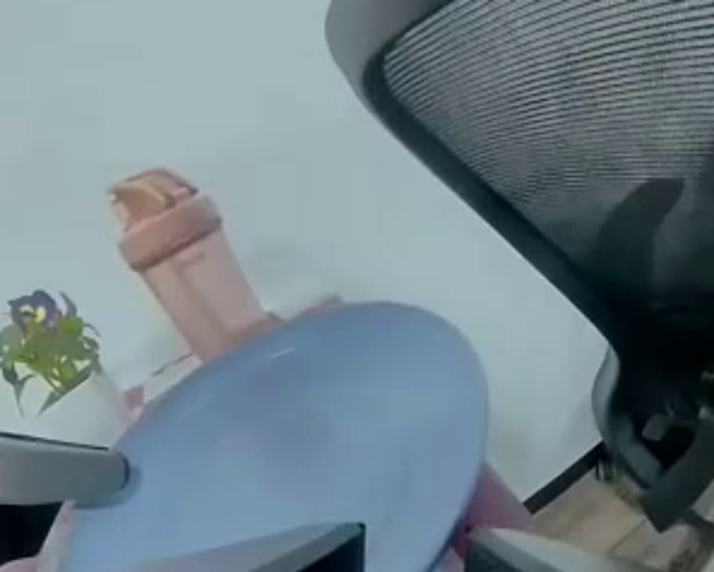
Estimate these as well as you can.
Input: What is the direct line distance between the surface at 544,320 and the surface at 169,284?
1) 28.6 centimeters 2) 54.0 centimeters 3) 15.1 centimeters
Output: 2
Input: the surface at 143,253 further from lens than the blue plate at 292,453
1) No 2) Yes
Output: 2
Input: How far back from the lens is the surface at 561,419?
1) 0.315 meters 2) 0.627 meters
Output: 2
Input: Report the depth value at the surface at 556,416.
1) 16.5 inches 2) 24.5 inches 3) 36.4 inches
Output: 2
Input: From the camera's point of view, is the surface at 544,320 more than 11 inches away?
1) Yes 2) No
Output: 1
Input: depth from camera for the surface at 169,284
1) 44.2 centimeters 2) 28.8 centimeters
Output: 2
